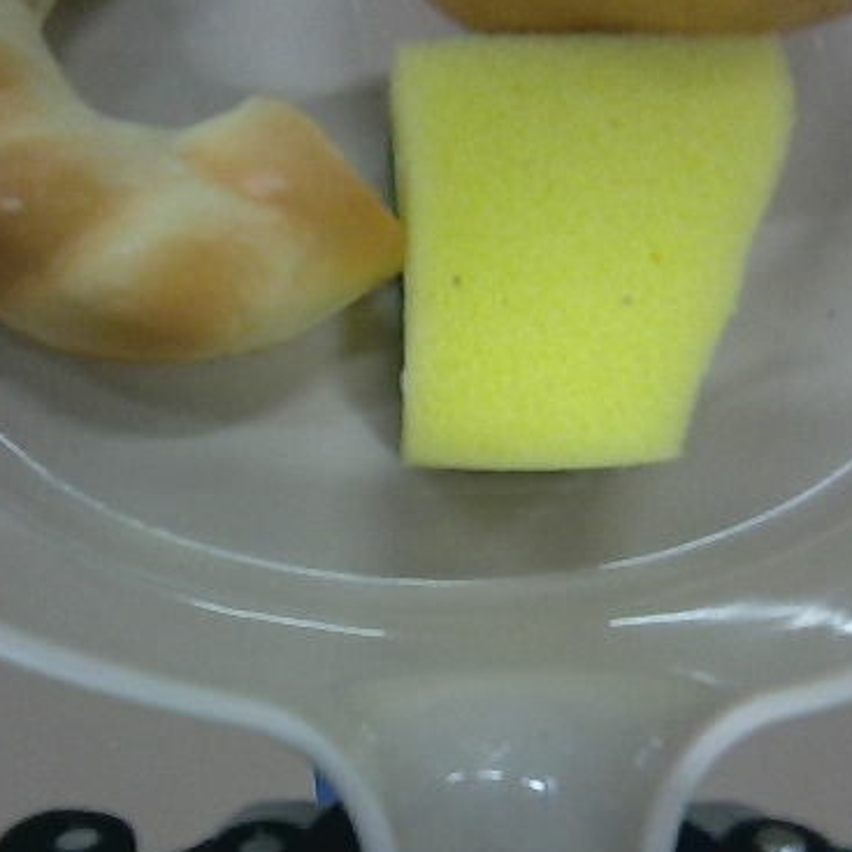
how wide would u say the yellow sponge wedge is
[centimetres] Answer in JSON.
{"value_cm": 5.0}
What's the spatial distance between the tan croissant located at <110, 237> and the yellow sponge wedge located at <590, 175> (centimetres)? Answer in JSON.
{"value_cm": 6.8}
